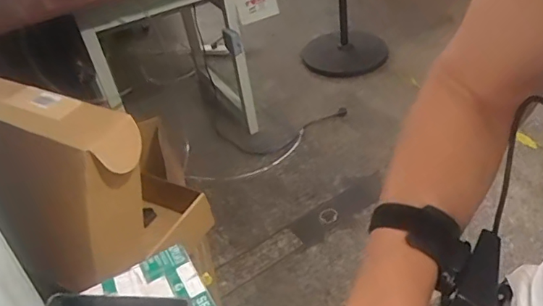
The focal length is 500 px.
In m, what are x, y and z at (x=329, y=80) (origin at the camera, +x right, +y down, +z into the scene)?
(0.252, -0.312, 2.121)

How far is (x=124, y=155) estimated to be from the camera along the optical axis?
0.728m

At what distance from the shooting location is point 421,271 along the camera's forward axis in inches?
13.67

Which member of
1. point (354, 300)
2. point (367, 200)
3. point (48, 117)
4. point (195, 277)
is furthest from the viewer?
point (367, 200)

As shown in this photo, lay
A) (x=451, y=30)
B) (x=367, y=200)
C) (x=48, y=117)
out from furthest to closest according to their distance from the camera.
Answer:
1. (x=451, y=30)
2. (x=367, y=200)
3. (x=48, y=117)

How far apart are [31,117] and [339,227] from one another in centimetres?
94.2

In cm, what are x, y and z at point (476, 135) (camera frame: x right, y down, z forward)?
(16.5, -1.4, 38.8)

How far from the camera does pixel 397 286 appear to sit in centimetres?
34.0

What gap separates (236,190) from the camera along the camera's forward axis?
171.0 centimetres

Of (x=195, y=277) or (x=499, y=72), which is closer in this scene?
(x=499, y=72)

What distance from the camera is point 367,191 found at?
161.9 cm

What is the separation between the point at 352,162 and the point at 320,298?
55.9 centimetres

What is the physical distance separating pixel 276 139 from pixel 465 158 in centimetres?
152.7

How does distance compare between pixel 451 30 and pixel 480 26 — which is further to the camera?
pixel 451 30

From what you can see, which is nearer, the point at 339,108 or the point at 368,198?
the point at 368,198

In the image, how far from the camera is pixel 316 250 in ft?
4.773

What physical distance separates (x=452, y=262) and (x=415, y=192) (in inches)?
2.28

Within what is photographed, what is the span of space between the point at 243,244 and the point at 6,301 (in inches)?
37.69

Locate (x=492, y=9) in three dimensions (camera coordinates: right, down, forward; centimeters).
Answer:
(16.4, -10.7, 35.3)

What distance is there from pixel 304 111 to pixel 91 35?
0.806 metres

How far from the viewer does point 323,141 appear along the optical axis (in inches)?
73.23

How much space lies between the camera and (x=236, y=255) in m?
1.533

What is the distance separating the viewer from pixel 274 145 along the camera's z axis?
74.26 inches
